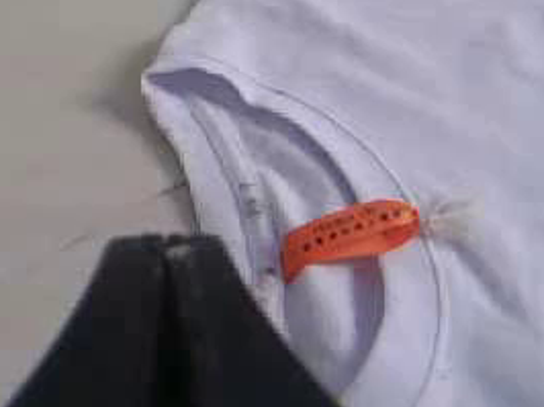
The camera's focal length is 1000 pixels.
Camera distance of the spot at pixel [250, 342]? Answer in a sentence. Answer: It's 9.3 centimetres away.
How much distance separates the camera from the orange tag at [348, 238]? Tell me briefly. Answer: Estimated at 36.0 centimetres.
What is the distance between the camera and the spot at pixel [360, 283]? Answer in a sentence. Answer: It's 35.8 centimetres away.
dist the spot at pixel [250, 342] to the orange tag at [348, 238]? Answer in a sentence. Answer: My estimate is 26.8 centimetres.
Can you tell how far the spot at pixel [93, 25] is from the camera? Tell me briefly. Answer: 46.5 centimetres.
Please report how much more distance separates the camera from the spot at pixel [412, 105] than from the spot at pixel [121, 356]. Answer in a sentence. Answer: My estimate is 34.0 centimetres.
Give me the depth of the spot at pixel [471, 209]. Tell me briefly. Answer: Looks like 38.6 centimetres.
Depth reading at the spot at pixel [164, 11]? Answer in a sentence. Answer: I'd estimate 47.6 centimetres.
